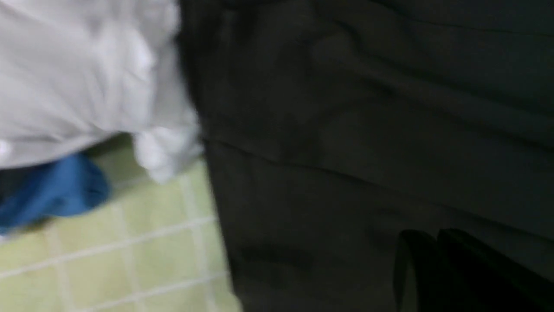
Question: What's the z-distance of point 379,258 from the camera? Use inches.
Answer: 10.5 inches

Question: Between point 40,55 and point 355,232, what's closest to the camera?
Answer: point 40,55

Question: Please report the distance between the lens and point 356,139. Use inches.
Answer: 10.2 inches

